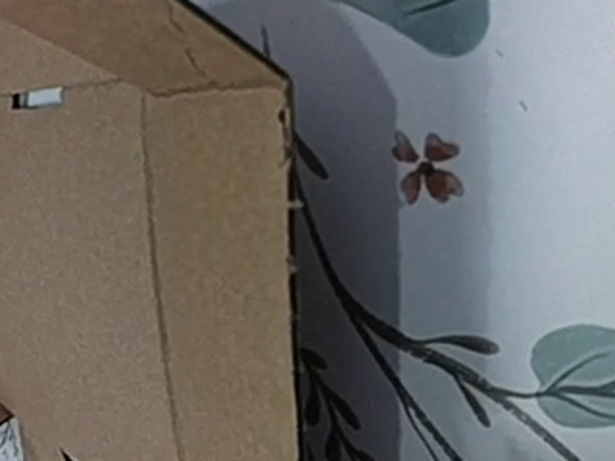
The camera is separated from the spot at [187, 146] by 108 millimeters.
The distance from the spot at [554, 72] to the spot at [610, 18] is 10 millimeters.
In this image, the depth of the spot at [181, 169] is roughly 111 millimeters.
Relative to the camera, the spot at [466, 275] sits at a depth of 86 millimeters.
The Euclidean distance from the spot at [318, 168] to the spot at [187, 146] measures 24 millimeters.
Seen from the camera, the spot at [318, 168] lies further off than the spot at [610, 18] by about 33 millimeters.
